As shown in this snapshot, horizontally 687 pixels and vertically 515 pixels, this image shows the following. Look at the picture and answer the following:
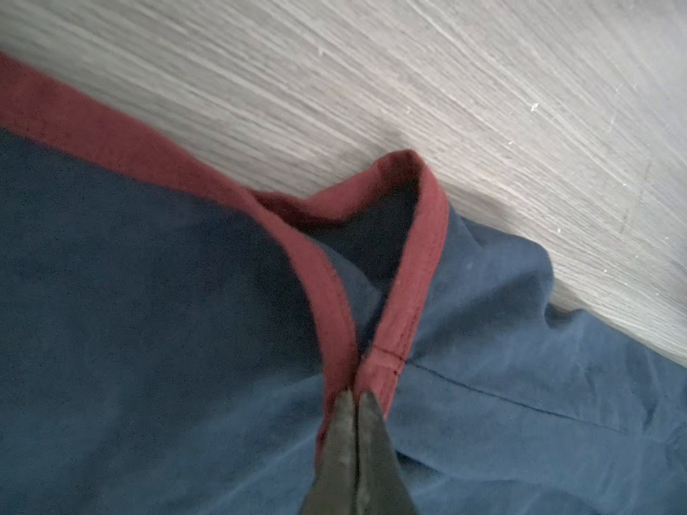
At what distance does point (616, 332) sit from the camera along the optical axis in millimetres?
219

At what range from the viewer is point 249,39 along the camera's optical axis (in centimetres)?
10.6

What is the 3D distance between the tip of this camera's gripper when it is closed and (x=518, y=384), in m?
0.116

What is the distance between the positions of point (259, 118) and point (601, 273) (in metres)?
0.250

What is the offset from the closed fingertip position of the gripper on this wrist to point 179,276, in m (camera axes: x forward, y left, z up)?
(0.006, 0.059, 0.042)

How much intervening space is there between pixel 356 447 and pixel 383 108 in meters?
0.122

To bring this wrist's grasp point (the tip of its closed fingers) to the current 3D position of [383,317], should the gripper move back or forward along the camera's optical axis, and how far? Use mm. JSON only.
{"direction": "forward", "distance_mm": 19}

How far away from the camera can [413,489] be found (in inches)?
5.54

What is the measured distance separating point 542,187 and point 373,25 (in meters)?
0.133

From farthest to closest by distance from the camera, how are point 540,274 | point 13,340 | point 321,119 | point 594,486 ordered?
point 594,486 > point 540,274 > point 321,119 > point 13,340

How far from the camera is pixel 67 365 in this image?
3.56 inches

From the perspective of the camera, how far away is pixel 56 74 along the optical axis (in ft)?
0.288

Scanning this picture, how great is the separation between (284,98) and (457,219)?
0.306ft

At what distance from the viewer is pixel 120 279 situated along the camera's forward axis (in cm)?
9.5

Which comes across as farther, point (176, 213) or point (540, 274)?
point (540, 274)

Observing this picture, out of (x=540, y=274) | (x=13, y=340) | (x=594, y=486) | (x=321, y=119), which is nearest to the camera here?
(x=13, y=340)

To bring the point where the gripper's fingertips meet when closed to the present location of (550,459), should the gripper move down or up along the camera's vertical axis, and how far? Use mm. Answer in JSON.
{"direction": "down", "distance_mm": 69}

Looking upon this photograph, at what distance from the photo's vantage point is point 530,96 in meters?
0.162

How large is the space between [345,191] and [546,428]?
0.181 m

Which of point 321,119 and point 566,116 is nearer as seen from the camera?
point 321,119

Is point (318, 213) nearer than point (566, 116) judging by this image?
Yes

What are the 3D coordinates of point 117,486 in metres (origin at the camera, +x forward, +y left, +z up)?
(0.099, 0.074, -0.070)

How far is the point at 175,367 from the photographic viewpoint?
10.2cm

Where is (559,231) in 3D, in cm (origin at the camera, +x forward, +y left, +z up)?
(18.4, -14.1, 1.6)

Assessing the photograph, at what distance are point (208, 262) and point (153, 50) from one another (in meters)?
0.069

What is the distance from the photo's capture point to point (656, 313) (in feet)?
0.804

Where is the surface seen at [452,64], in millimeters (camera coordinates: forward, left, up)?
(140, -54, 90)
